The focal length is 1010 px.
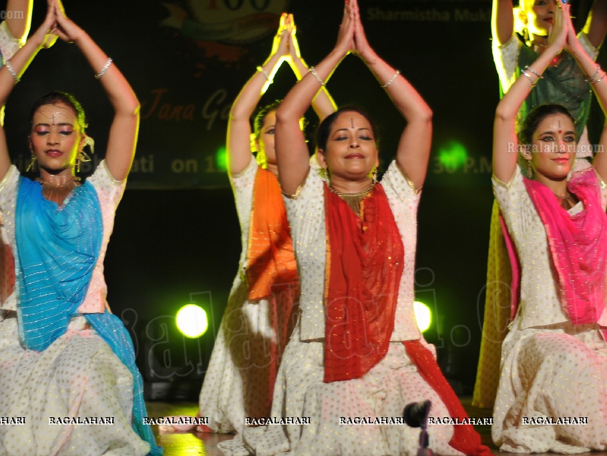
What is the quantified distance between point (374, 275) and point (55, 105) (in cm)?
153

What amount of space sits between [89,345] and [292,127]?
46.4 inches

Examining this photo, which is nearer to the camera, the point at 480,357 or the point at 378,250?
the point at 378,250

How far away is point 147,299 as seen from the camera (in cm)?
654

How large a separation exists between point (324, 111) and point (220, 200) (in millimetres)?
1855

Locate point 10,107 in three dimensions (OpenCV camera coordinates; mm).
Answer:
(-1811, -741, 6244)

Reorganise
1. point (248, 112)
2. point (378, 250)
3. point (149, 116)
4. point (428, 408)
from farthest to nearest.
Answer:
point (149, 116)
point (248, 112)
point (378, 250)
point (428, 408)

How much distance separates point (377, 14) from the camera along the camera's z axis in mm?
6412

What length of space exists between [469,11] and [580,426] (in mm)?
3223

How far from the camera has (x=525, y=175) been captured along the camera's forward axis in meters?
4.87

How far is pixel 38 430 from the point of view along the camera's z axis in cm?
382

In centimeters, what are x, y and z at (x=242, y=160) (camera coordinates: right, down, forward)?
(-30, -33, 494)

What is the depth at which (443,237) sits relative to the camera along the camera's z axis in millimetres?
6756

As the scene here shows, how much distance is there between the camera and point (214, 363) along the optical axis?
5164 mm

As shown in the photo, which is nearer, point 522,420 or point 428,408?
point 428,408

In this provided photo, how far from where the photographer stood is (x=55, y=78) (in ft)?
20.4

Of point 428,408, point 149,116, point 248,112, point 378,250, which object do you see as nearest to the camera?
point 428,408

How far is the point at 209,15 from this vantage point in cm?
630

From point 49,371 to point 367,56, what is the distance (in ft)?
5.80

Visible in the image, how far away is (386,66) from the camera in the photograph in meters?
4.06

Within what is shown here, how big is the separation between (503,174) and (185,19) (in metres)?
2.62

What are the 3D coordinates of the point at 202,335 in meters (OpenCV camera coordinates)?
(-0.66, 0.70, 6.57)

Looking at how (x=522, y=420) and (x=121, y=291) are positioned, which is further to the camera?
(x=121, y=291)
